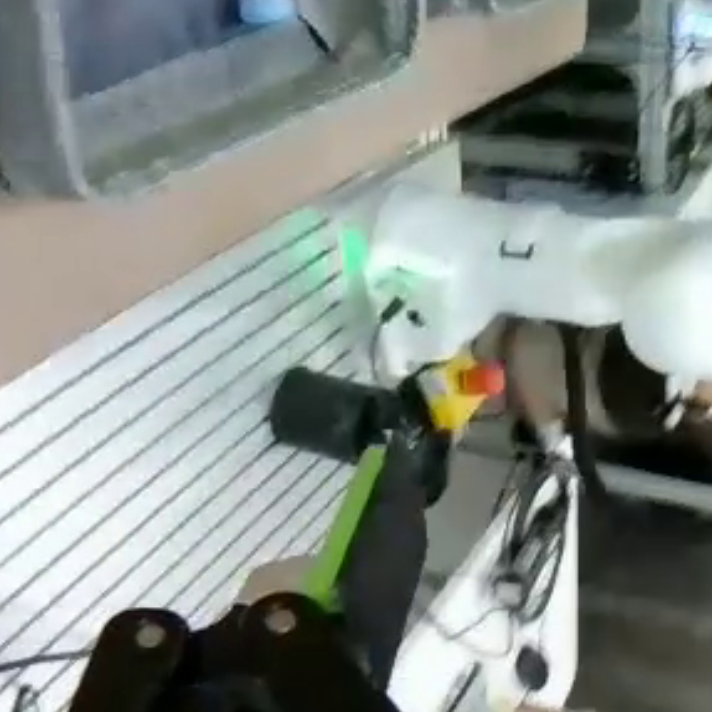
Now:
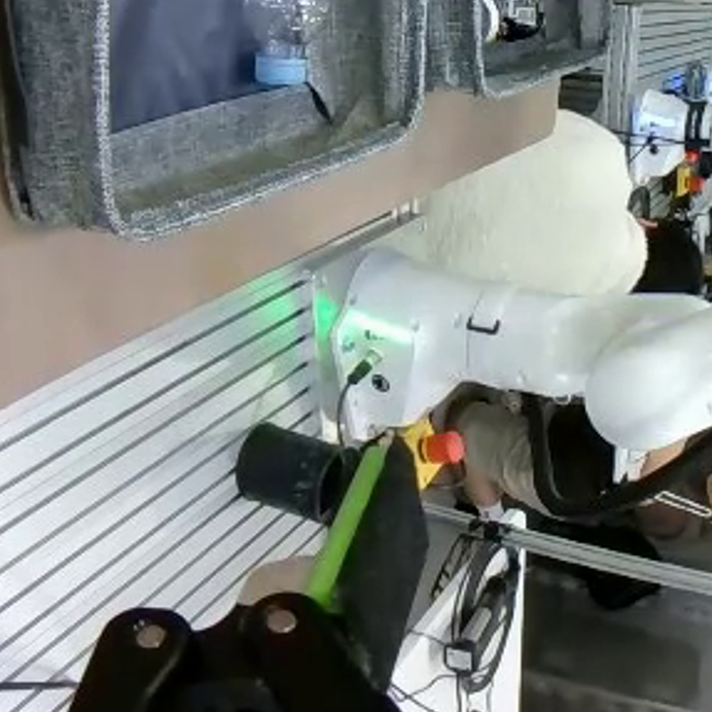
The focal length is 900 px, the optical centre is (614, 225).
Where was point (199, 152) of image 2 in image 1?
[188, 103]
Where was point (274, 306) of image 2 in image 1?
[298, 248]
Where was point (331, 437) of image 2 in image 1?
[366, 377]
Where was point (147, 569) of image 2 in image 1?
[182, 525]
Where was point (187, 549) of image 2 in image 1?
[222, 502]
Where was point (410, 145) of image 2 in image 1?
[415, 74]
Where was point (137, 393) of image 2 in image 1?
[158, 349]
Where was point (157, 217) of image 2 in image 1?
[132, 181]
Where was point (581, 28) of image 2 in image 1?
out of view
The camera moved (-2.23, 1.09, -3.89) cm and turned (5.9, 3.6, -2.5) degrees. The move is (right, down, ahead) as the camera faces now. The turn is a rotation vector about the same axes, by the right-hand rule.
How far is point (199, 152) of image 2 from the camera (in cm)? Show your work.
In image 1: (188, 103)
Lens distortion: too large to triangulate
Depth by eye: about 48.5 cm
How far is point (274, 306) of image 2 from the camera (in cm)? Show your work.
In image 1: (298, 248)
Lens distortion: too large to triangulate
Depth by eye: about 82.7 cm
